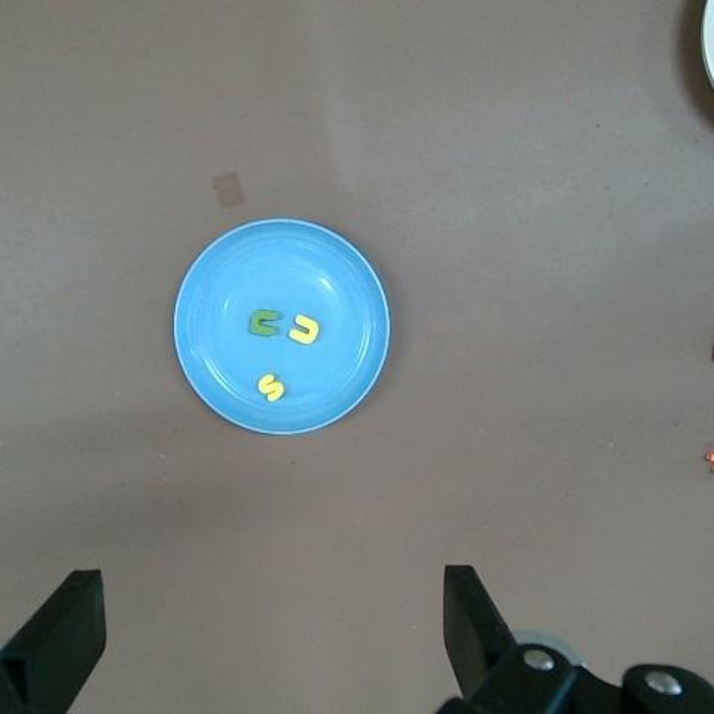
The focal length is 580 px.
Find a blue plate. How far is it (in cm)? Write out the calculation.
Location: (290, 268)
Edges: (205, 251), (357, 402)
Apparent size = sqrt((357 - 205)^2 + (402 - 251)^2) = 214 px
True size ≈ 19.8 cm
Distance = focal length * true size / apparent size = 580 * 19.8 / 214 = 53.7 cm
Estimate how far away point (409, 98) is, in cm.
52.5
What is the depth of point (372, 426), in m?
0.57
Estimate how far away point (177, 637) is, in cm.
60.1
